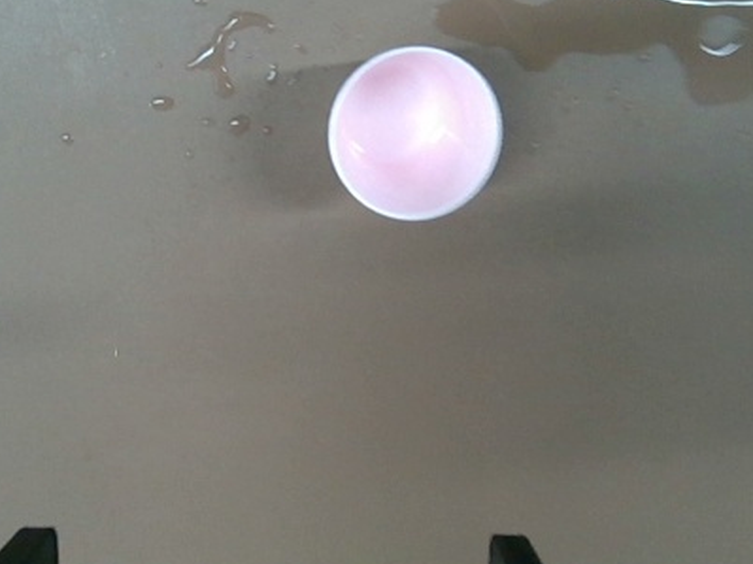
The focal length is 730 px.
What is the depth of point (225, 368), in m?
0.464
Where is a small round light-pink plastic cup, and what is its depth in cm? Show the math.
Position in the image: (414, 125)
Endpoints: (329, 133), (501, 133)
Span in pixels = 501 − 329 = 172 px
Actual span ≈ 7.8 cm
Distance from the camera = focal length × actual span / span in pixels = 730 × 7.8 / 172 = 33.1 cm
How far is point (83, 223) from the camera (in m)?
0.424
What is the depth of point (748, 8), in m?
0.389
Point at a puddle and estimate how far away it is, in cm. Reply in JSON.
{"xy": [723, 40], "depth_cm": 39.5}
